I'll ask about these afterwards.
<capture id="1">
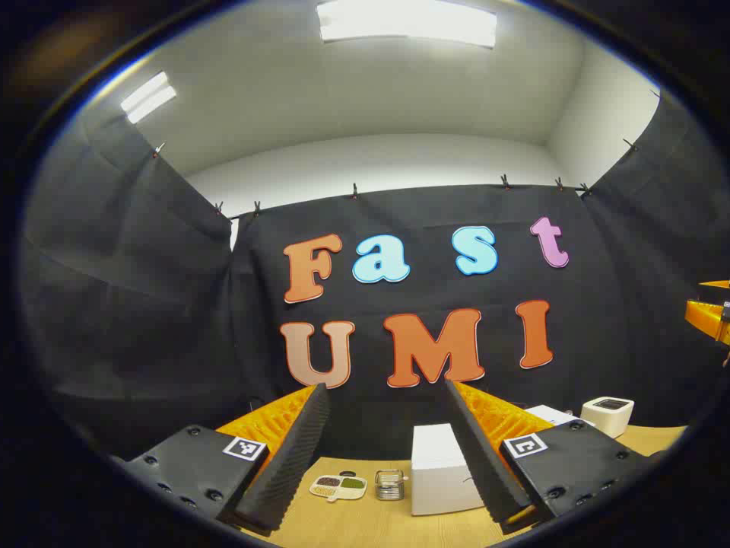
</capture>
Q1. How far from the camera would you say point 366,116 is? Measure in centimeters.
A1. ~170.2 cm

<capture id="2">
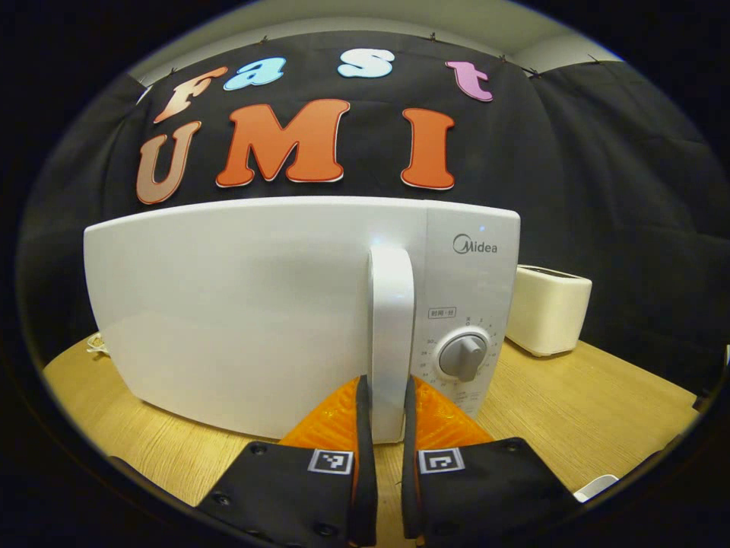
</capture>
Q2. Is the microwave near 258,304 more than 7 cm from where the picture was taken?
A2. Yes

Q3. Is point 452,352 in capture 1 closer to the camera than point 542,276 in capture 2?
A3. No

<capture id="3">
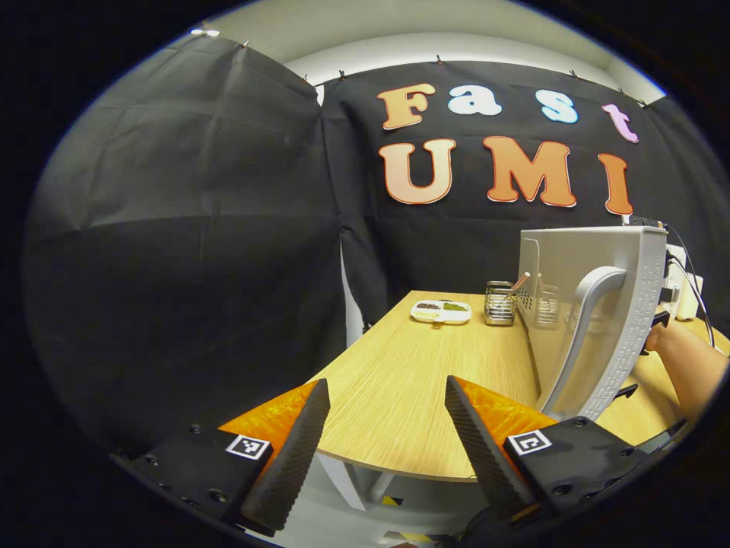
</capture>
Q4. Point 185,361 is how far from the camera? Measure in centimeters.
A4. ~46.5 cm

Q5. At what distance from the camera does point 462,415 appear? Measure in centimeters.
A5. ~9.6 cm

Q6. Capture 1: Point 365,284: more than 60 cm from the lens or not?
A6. Yes

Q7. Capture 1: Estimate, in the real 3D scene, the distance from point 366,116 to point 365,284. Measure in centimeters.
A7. ~177.7 cm

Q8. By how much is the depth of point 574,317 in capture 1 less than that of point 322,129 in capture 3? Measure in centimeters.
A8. 22.5 cm

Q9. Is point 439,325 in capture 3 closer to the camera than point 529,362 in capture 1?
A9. Yes

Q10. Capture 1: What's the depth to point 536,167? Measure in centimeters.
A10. ~156.9 cm

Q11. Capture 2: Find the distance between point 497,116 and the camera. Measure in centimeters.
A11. ~56.4 cm

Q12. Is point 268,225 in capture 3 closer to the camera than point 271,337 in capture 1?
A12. Yes

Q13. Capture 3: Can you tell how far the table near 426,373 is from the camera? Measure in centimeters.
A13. ~37.4 cm

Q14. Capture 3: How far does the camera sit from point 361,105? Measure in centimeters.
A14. ~89.8 cm

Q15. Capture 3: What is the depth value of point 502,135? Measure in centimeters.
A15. ~69.7 cm

